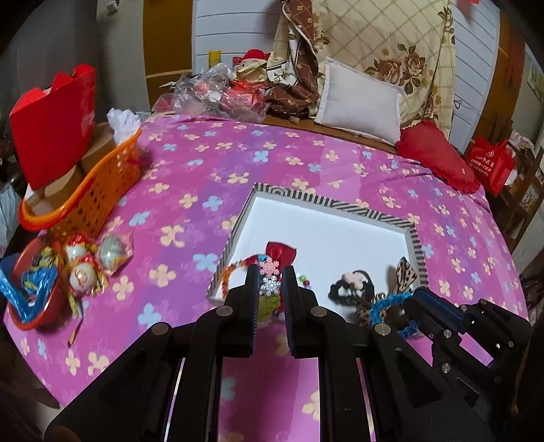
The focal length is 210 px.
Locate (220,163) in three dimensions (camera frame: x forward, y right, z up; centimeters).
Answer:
(48.5, -11.7, 14.3)

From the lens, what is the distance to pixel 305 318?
7.6 centimetres

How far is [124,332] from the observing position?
0.704 ft

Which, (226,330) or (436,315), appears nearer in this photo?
(226,330)

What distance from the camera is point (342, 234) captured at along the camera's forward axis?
1.191ft

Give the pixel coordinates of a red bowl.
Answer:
[31,289]

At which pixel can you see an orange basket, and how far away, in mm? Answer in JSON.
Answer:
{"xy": [95, 190], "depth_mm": 288}

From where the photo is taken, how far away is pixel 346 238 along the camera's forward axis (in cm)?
35.8

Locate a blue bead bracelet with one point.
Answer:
(387, 304)

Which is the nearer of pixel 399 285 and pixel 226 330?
pixel 226 330

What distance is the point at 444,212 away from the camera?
0.456 meters

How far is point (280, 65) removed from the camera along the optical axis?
0.752 meters

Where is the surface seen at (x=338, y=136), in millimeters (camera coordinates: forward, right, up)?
(754, 277, 342)

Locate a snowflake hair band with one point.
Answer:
(270, 277)

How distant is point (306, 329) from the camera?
0.072 meters

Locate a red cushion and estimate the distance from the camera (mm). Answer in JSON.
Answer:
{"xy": [439, 156], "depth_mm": 606}

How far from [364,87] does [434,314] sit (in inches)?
39.07

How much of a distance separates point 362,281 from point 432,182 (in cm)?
54.0

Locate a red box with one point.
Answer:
[58,126]

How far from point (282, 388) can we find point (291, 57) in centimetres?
104.4

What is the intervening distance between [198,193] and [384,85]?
1004 millimetres

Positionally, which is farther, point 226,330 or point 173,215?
point 173,215

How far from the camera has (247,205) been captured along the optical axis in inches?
14.20
